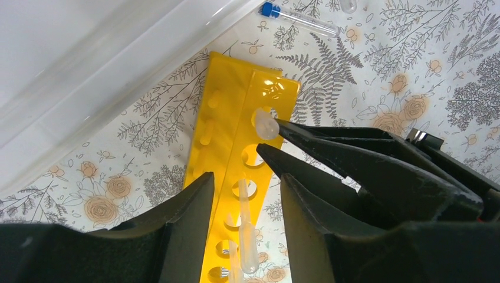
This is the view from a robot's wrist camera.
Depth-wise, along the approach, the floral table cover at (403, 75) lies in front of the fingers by 17 cm.
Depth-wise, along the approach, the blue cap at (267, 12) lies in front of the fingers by 18 cm.
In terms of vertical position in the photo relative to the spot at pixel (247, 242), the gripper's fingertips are further up.
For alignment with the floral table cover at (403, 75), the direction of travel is right.
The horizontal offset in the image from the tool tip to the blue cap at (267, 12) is 2 cm right.
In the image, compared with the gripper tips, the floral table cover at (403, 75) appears higher.
